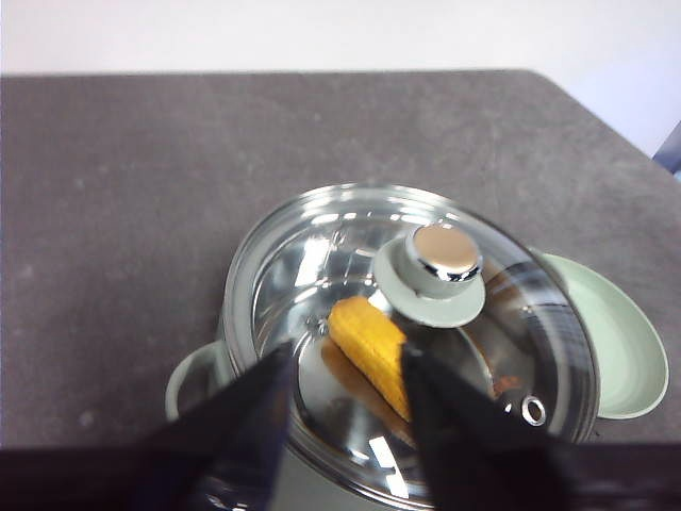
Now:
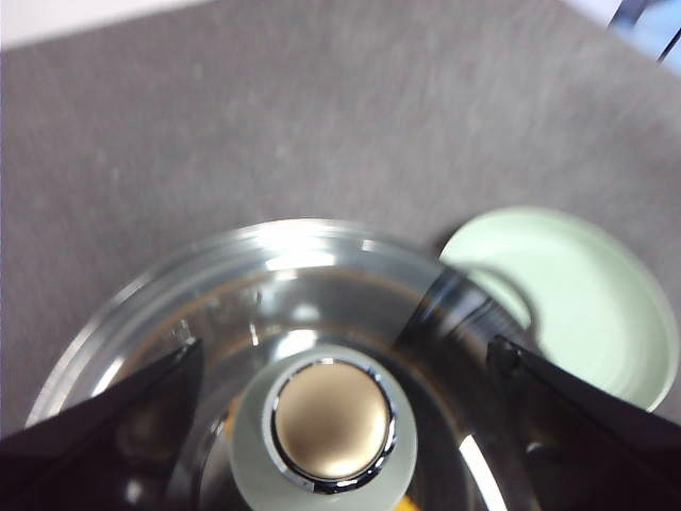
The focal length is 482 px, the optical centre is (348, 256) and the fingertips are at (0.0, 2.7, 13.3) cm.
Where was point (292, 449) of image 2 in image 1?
[424, 255]
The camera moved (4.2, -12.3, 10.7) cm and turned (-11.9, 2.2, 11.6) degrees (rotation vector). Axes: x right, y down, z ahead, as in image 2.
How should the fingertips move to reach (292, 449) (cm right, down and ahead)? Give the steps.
In image 1: (424, 255)
Lens distortion: small
With the camera's turn undone = (424, 255) rotated by (11.9, -2.2, -11.6) degrees = (395, 140)
Shift in y = 140 - 449 = -309 px
Pixels from centre = 140 - 256 = -116 px
Depth = (focal length * move down - pixels from centre * move ahead) / shift = (482 * (-12.3) - (-116) * 10.7) / (-309) = (-5928.6 - (-1241.2)) / (-309) = -4687.4 / (-309) = 15.2 cm
Right of the camera = (x - centre x) * depth / focal length = (292 - 348) * 15.2 / 482 = -1.8 cm
Down from the camera = (y - centre y) * depth / focal length = (449 - 256) * 15.2 / 482 = 6.1 cm
Offset = (right, down, depth) - fingertips = (-1.8, 6.1, 15.2) - (0.0, 2.7, 13.3) = (-1.8, 3.4, 1.9) cm
Would the fingertips close on that exact spot? no
